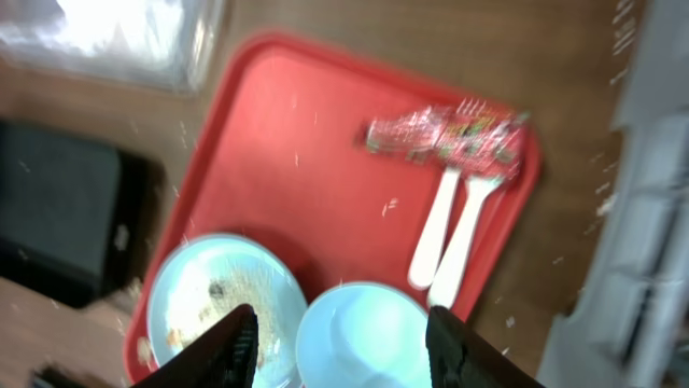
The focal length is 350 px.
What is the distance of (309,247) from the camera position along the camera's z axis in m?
0.335

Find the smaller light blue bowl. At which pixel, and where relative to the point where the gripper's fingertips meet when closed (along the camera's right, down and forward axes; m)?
(366, 334), offset (0.023, 0.093, 0.219)

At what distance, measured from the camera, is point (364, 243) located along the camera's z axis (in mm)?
320

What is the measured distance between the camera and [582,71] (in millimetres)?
276

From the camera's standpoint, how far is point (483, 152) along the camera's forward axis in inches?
10.91

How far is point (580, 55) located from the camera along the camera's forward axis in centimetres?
27.6

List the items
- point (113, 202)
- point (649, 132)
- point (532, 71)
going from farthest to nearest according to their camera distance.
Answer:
point (113, 202), point (532, 71), point (649, 132)

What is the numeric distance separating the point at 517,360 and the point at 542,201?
133 mm

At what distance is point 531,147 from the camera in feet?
0.902

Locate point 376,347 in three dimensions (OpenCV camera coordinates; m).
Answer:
(0.032, 0.139, 0.313)

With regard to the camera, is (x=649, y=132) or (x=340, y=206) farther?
(x=340, y=206)

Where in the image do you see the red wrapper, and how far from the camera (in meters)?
[447, 137], 0.289 meters

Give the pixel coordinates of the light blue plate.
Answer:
[221, 307]

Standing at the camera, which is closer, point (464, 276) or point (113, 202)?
point (464, 276)

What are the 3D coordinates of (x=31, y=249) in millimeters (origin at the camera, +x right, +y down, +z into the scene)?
(-393, 71, 438)

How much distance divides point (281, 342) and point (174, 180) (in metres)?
0.206

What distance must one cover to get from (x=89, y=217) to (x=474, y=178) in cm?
42.9

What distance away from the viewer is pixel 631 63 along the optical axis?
0.267m

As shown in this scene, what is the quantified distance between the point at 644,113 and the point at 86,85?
0.554 m

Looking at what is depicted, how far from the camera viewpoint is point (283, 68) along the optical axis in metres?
0.343
